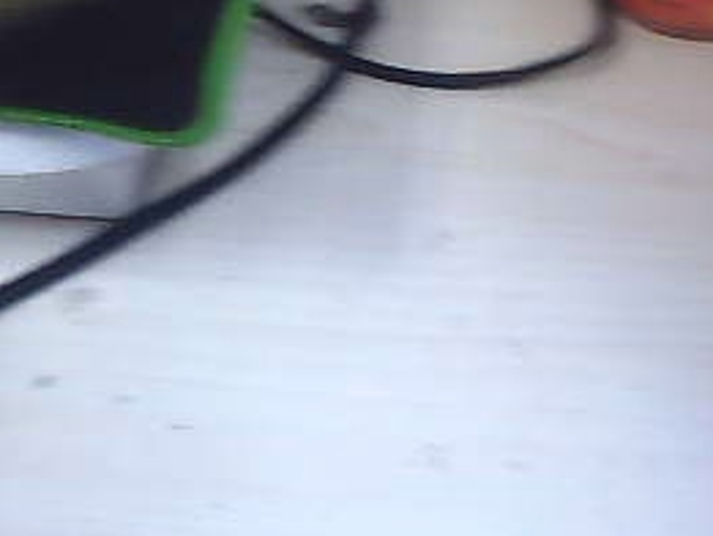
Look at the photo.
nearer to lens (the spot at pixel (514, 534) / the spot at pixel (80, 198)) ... The spot at pixel (514, 534).
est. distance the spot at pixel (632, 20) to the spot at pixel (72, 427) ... 26.0 centimeters.
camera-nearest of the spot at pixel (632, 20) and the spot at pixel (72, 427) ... The spot at pixel (72, 427).
